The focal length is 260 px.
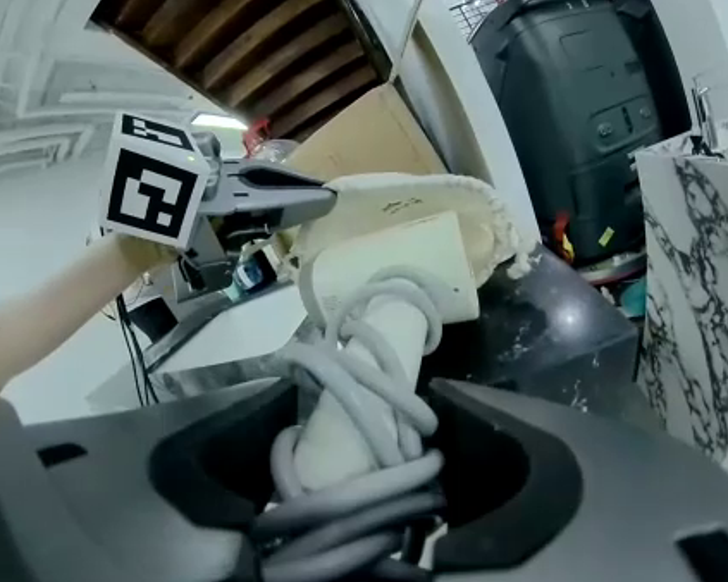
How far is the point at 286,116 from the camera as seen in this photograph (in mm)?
2061

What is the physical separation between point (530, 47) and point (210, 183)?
957mm

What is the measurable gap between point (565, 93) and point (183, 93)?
3108 millimetres

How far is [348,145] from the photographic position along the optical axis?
0.488 metres

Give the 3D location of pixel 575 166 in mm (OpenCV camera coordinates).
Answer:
(674, -369, 624)

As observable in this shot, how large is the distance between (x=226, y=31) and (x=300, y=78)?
71.6 centimetres

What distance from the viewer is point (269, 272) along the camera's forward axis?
687 mm

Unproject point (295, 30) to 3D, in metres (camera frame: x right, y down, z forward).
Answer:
(-0.502, -1.846, 1.272)

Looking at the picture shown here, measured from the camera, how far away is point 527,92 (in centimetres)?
60.1

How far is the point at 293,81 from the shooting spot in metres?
1.710

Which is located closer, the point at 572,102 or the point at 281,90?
the point at 572,102

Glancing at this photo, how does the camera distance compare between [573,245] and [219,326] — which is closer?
[219,326]

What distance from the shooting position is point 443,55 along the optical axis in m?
0.526

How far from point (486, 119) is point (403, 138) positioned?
13.54 inches

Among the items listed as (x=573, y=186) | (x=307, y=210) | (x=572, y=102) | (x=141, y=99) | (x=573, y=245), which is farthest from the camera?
(x=141, y=99)

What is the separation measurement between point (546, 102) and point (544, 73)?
92 mm

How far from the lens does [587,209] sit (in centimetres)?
67.5

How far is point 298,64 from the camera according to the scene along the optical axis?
1.557 metres

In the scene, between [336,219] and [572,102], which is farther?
[572,102]

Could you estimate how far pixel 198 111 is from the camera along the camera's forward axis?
2.170 meters

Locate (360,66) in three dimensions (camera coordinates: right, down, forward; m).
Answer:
(-0.025, -1.903, 1.723)

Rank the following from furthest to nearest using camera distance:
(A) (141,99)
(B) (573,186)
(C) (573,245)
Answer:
1. (A) (141,99)
2. (C) (573,245)
3. (B) (573,186)

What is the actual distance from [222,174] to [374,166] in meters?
0.386
